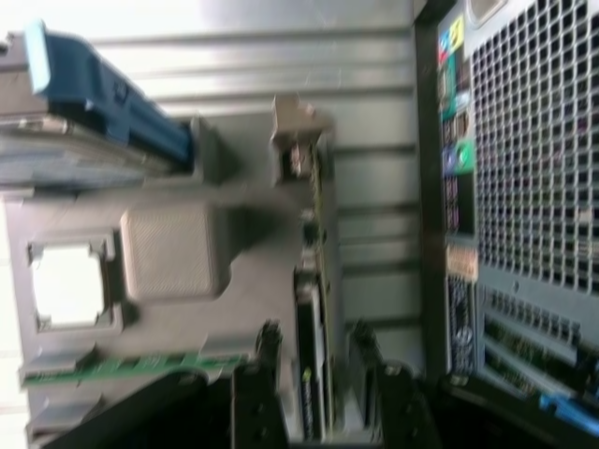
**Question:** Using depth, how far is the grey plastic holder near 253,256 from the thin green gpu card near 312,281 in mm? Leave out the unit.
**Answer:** 78

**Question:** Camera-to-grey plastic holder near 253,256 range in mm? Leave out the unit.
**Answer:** 245

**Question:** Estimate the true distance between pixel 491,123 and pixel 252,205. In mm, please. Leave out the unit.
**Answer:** 145

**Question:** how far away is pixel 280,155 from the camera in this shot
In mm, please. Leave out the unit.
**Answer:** 206

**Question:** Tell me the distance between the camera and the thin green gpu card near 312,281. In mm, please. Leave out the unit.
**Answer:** 176

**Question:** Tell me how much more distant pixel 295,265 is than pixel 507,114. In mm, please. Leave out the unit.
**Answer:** 78

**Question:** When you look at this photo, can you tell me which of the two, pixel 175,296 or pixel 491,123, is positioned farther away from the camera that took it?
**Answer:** pixel 491,123

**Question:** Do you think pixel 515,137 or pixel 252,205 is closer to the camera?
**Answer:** pixel 515,137

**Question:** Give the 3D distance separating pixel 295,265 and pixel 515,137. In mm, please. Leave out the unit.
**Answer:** 145

